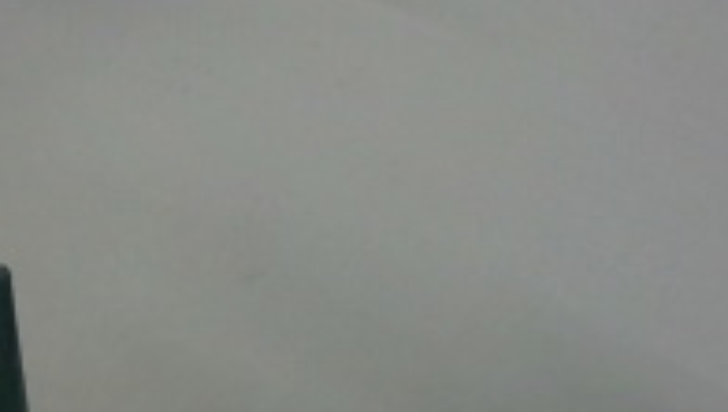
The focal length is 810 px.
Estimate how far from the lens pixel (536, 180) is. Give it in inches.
roughly 7.8 in
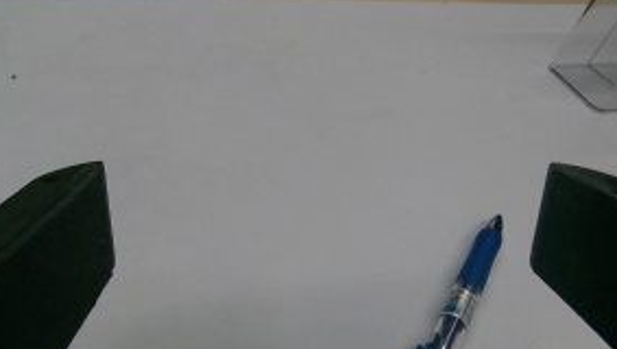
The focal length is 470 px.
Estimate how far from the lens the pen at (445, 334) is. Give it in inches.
roughly 7.3 in
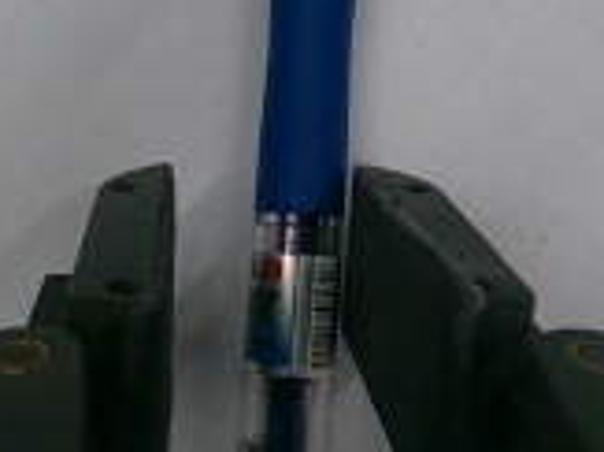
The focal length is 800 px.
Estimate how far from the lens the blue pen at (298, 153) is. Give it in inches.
roughly 3.7 in
